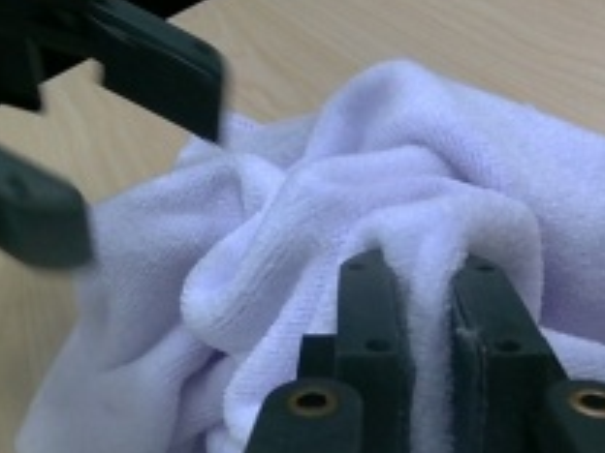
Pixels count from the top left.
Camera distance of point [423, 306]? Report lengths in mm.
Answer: Around 100 millimeters
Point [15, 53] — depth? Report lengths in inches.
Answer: Around 7.7 inches
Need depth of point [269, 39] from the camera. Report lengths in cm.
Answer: Around 42.8 centimeters
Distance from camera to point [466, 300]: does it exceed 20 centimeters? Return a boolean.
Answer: False
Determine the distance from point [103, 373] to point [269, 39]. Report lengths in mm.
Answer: Around 298 millimeters
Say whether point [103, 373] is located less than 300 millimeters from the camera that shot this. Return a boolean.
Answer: True
